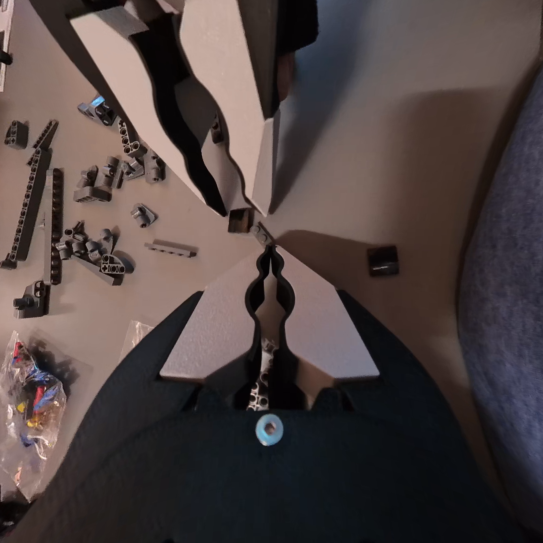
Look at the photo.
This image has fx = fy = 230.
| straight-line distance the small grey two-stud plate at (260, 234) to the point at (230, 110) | 7.7 cm. |
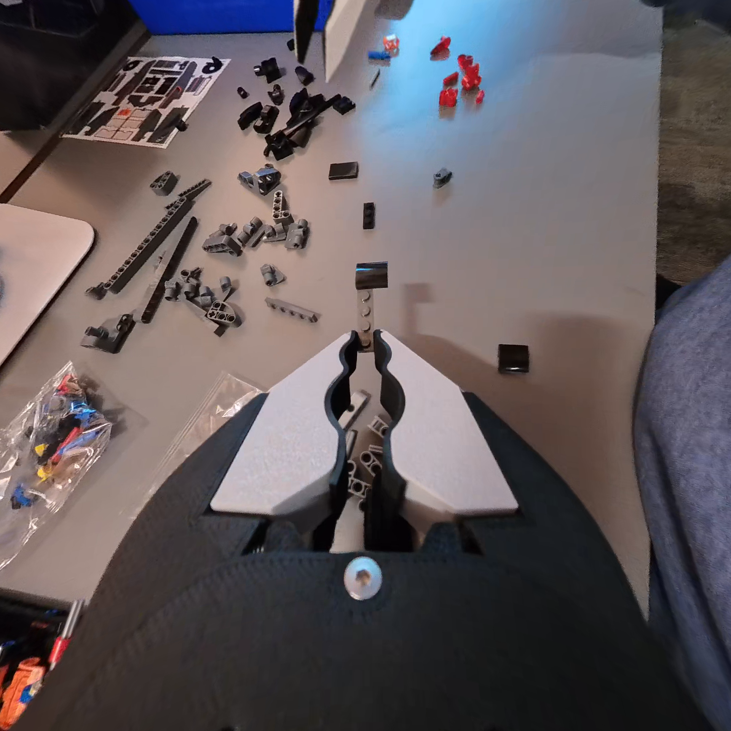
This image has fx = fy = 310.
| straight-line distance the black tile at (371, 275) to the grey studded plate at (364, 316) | 2.1 cm. |
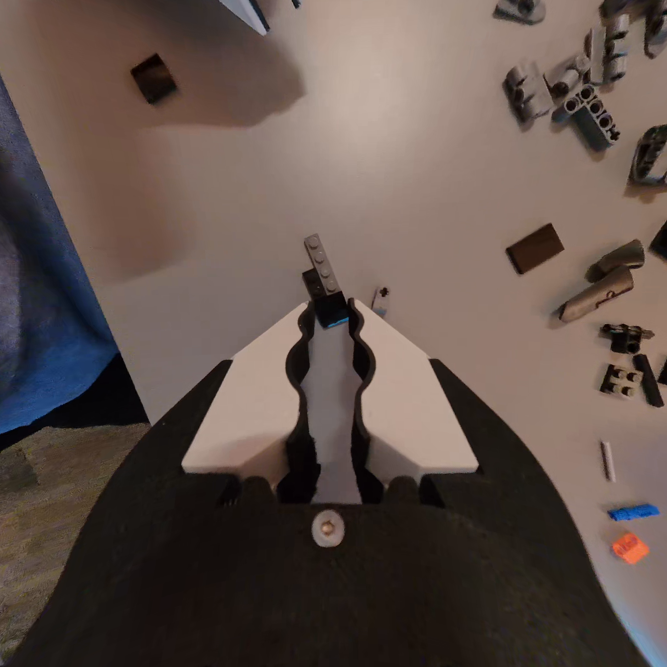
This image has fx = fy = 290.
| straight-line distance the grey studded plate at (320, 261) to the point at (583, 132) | 14.6 cm. |
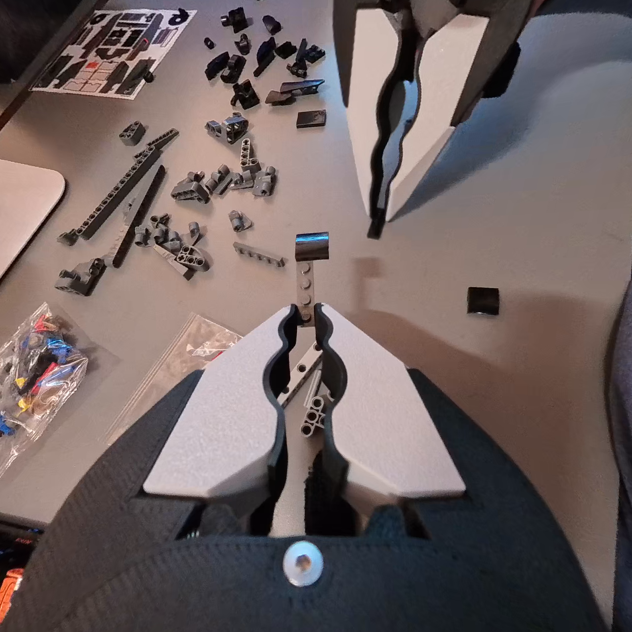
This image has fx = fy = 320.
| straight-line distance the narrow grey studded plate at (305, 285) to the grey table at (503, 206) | 16.0 cm. |
